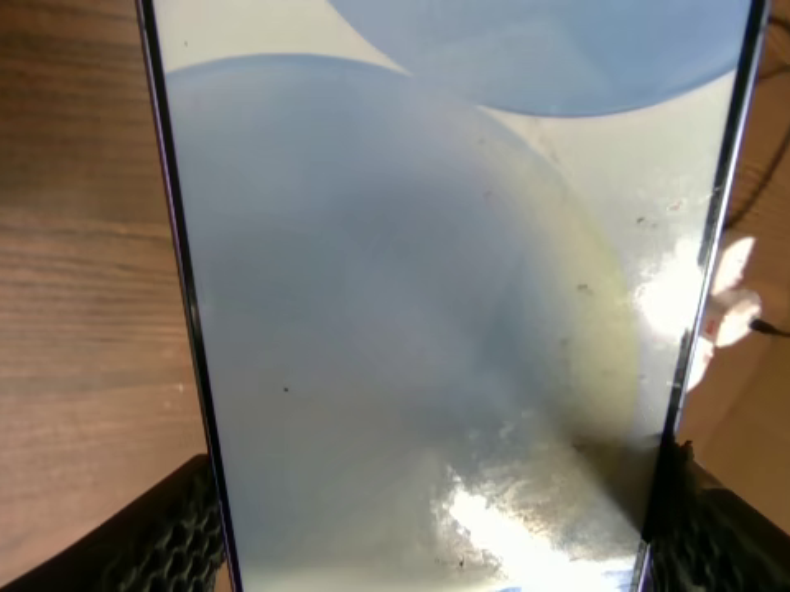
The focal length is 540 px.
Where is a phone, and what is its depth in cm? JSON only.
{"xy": [446, 158], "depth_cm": 7.1}
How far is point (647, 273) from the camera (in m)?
0.077
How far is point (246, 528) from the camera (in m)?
0.090
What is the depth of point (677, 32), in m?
0.064
